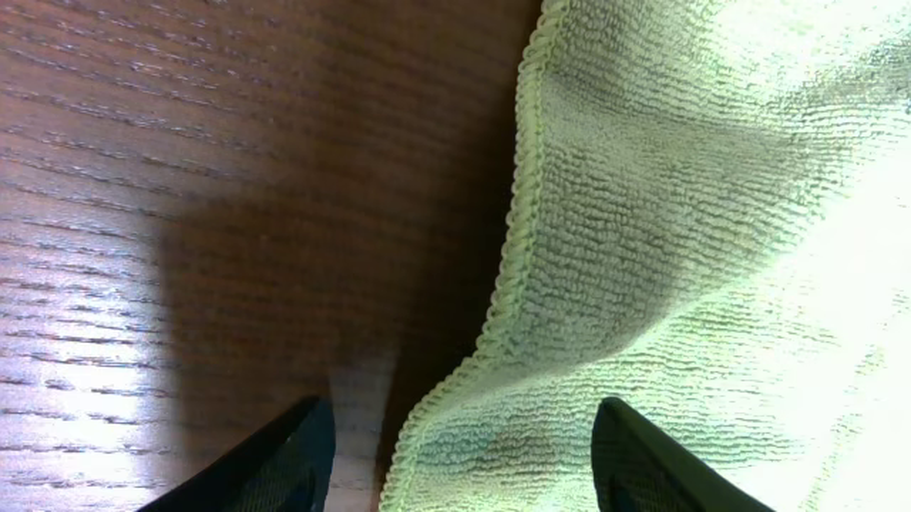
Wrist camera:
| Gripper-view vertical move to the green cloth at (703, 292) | Up. |
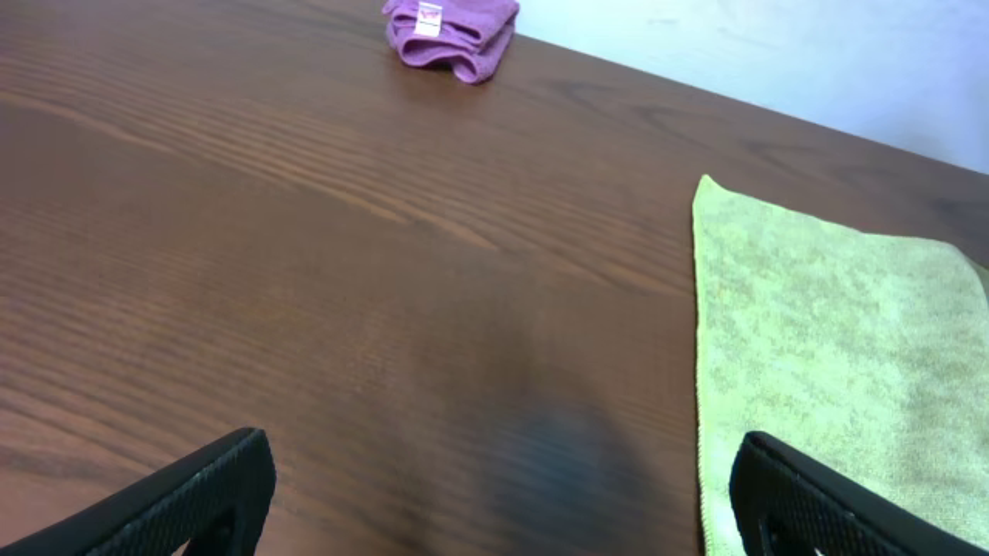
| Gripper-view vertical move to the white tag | Up. |
